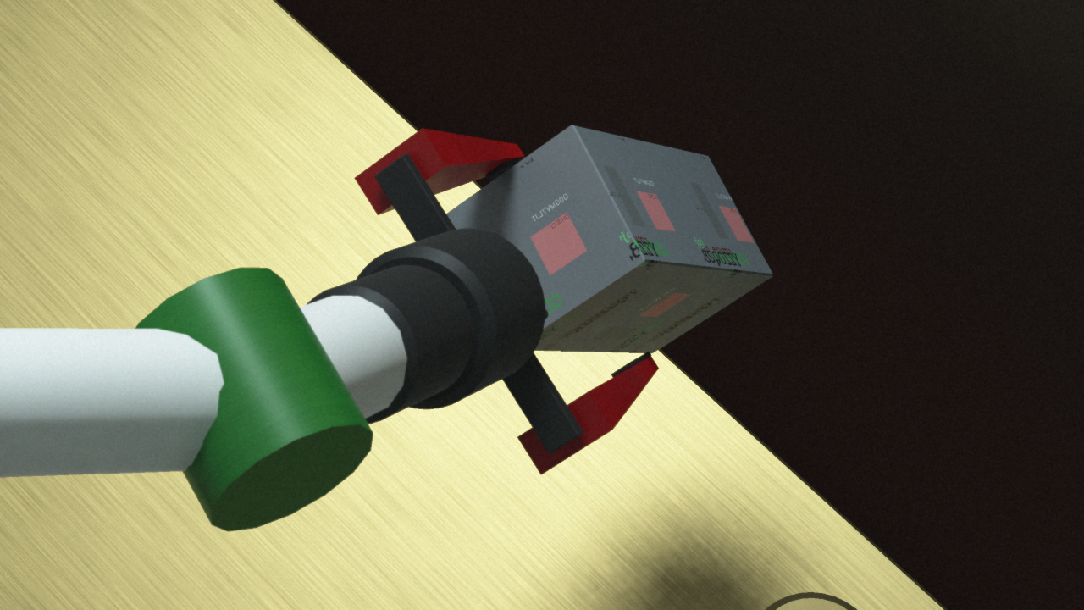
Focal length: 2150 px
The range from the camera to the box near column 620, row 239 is 89 cm.
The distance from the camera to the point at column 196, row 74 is 131 cm.
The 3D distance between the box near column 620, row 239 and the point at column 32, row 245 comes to 51 cm.
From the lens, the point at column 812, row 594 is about 105 cm away.
